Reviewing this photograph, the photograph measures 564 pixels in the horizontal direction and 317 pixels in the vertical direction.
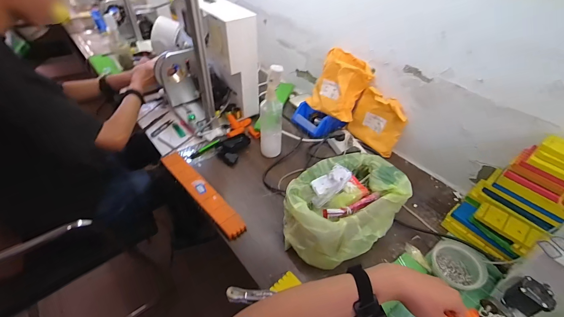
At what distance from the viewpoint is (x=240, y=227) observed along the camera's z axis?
642 millimetres

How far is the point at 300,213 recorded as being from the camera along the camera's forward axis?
0.555 meters

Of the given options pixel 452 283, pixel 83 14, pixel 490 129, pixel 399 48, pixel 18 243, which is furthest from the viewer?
pixel 83 14

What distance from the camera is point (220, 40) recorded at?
764mm

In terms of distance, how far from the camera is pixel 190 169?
0.772 meters

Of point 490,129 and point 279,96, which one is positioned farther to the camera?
point 279,96

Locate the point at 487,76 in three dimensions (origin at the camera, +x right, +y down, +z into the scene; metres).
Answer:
(0.526, -0.208, 0.697)

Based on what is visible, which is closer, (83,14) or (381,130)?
(381,130)

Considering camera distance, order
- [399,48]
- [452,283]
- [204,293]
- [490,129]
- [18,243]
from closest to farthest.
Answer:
1. [452,283]
2. [490,129]
3. [18,243]
4. [399,48]
5. [204,293]

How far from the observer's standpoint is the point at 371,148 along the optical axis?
32.73 inches

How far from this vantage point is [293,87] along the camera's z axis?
1102mm

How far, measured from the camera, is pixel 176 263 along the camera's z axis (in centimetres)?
114.3

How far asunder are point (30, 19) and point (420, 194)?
1.056 m

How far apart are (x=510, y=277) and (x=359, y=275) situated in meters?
0.328

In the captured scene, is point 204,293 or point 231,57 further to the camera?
point 204,293

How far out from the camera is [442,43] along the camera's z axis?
0.796 metres

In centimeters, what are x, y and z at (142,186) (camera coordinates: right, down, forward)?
(-43.5, 8.6, 85.3)

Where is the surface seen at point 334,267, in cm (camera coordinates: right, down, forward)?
(10.9, 22.7, 56.8)

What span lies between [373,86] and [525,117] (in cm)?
36.1

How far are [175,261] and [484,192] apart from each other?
1103mm

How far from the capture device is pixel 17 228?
0.737 meters

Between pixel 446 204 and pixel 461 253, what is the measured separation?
0.549ft

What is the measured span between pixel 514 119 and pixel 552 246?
0.285 m
